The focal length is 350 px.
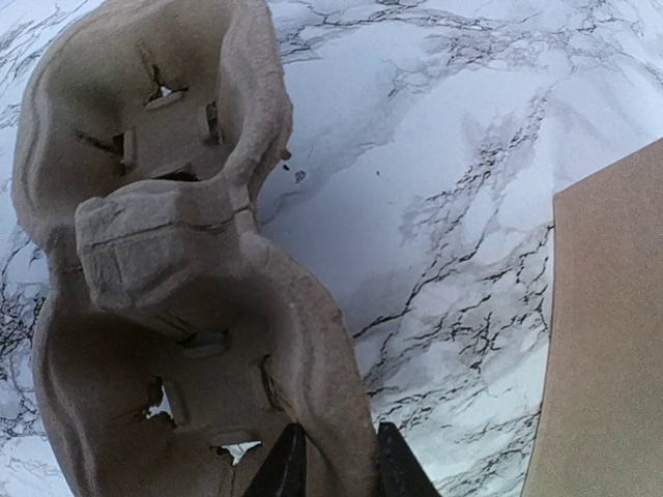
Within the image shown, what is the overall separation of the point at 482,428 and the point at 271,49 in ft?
0.547

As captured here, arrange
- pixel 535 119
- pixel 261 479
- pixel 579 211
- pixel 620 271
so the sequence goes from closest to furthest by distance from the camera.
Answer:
pixel 261 479
pixel 620 271
pixel 579 211
pixel 535 119

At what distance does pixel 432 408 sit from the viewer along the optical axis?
0.136m

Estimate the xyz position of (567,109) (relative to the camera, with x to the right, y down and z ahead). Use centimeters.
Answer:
(13.4, -8.5, 16.2)

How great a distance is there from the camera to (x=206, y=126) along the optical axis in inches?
4.74

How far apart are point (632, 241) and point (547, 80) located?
0.389ft

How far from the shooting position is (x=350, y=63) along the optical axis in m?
0.157

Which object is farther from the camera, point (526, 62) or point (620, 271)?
point (526, 62)

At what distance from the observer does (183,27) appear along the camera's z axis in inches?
4.00

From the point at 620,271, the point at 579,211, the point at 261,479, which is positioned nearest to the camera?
the point at 261,479

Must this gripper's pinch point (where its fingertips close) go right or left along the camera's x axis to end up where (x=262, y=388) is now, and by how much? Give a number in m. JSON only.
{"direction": "left", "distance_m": 0.027}

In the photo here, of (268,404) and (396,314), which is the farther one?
(396,314)

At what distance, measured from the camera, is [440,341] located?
0.141m

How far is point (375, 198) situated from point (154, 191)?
0.094 metres

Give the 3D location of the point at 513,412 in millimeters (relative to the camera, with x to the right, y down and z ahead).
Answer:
(81, 73, 137)

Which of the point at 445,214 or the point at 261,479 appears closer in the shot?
the point at 261,479

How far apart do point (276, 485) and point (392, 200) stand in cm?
11.8

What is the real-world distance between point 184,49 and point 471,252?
0.145 meters

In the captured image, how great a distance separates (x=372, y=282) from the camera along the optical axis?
0.143 m

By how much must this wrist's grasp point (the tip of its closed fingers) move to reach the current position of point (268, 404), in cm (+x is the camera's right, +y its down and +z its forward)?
(-2.5, -0.1, 2.0)

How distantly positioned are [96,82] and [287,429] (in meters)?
0.140

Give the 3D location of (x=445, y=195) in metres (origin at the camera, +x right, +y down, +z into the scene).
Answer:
(0.048, -0.027, 0.150)

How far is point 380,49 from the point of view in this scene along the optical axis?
16.0 centimetres

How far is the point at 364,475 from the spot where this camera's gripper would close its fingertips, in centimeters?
2.2

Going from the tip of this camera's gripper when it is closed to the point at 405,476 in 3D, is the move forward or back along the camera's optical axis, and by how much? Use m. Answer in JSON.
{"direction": "back", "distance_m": 0.029}

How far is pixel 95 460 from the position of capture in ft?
0.243

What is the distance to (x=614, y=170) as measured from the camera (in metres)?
0.108
